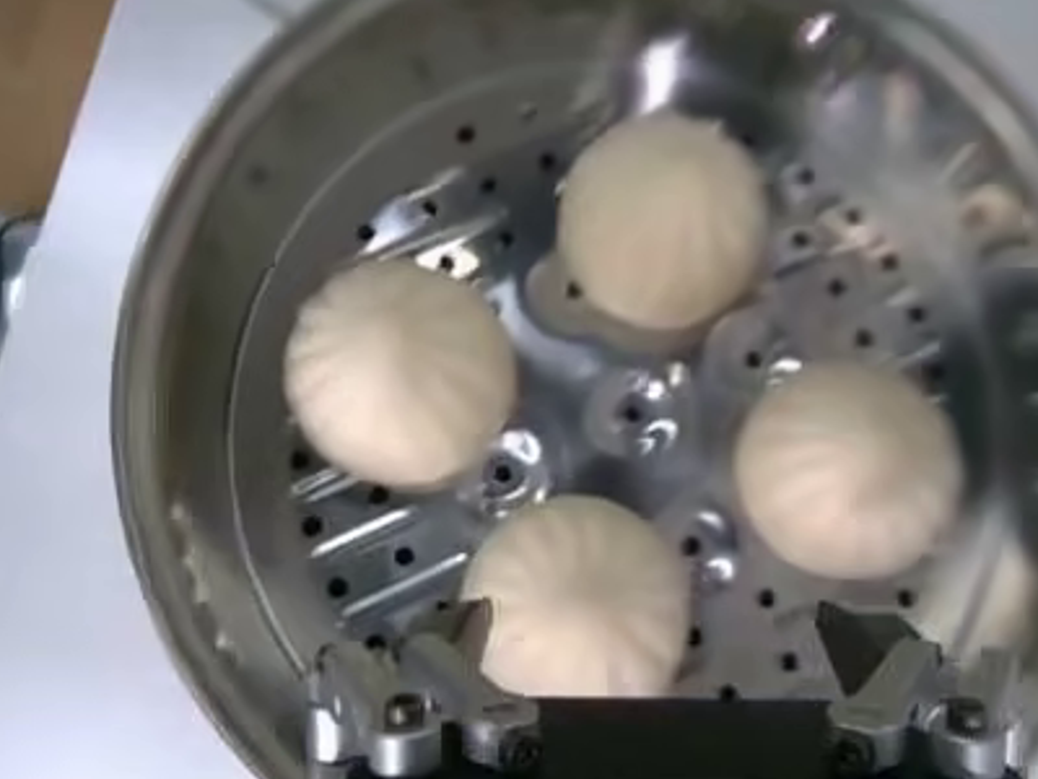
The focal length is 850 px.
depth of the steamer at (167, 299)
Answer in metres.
0.243 metres
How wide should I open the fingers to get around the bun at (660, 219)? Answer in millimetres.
72 millimetres
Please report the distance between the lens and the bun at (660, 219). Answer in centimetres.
27.6 centimetres
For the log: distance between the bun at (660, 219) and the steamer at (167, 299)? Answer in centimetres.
15.0 centimetres
